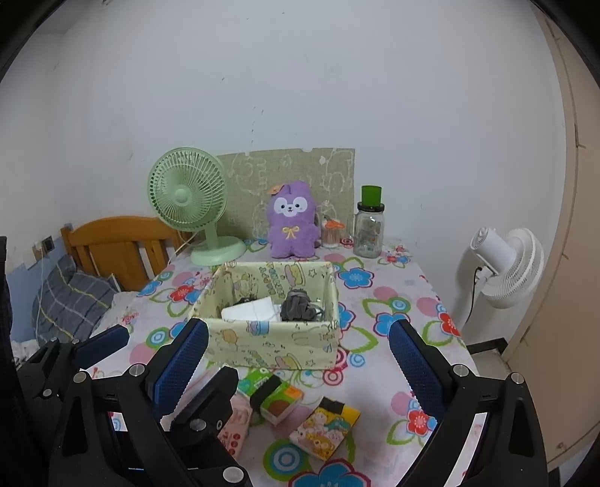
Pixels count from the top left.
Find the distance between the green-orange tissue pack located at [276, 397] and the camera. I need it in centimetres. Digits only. 24
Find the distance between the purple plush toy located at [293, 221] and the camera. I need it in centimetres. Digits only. 60
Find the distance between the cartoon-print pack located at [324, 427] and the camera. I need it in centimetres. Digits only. 20
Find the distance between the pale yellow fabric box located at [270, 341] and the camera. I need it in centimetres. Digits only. 27
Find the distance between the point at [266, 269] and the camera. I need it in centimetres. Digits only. 40
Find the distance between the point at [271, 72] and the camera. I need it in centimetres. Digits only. 51
